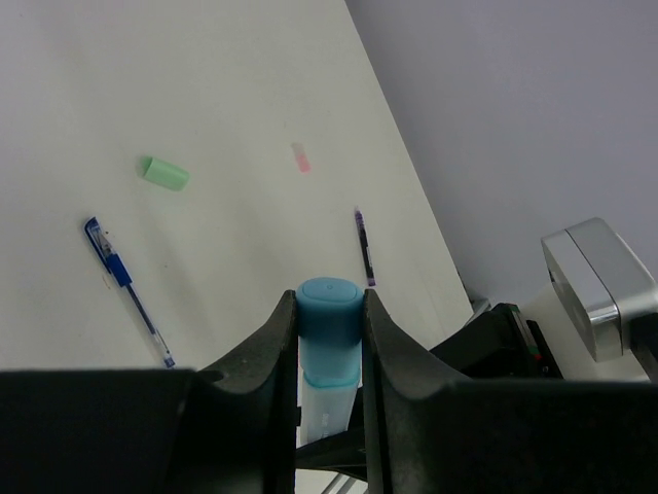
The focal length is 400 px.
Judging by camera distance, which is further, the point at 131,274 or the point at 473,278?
the point at 473,278

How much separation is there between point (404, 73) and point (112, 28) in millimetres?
548

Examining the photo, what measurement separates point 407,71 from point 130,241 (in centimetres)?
63.8

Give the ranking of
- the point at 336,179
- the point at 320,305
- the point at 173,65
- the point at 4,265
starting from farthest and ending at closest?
the point at 336,179 > the point at 173,65 > the point at 4,265 > the point at 320,305

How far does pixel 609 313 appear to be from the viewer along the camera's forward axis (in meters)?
0.134

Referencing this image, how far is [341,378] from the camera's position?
0.154 metres

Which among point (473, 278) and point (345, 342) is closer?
point (345, 342)

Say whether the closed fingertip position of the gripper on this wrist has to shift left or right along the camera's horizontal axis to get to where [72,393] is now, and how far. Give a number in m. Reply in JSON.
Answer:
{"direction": "left", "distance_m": 0.021}

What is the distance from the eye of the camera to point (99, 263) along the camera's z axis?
34.8 cm

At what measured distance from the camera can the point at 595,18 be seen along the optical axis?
59.5cm

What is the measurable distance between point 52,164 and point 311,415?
1.039 ft

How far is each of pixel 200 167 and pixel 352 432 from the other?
0.345 m

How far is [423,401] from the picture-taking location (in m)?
0.047

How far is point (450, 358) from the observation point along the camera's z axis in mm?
191

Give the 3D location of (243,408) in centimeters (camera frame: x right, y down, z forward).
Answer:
(-1.2, 2.0, 5.2)

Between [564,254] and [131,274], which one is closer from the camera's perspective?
[564,254]

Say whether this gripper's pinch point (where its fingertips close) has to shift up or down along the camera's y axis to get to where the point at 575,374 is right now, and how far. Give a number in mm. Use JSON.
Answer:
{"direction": "down", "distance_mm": 33}

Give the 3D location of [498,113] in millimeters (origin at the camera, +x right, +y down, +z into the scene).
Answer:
(292, -241, 716)

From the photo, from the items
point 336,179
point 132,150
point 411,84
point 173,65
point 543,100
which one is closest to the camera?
point 132,150

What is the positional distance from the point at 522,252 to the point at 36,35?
77.5 centimetres

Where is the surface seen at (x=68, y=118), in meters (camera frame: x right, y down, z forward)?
(-0.240, -0.117, 0.359)

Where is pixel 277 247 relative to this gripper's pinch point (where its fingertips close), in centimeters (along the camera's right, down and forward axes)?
(-6.9, -2.0, 34.2)

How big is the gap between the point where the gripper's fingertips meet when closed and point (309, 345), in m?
0.019

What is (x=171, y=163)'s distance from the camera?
0.419m

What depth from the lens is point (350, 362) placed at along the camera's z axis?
147mm

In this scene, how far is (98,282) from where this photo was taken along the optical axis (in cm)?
34.4

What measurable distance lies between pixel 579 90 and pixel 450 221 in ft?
1.044
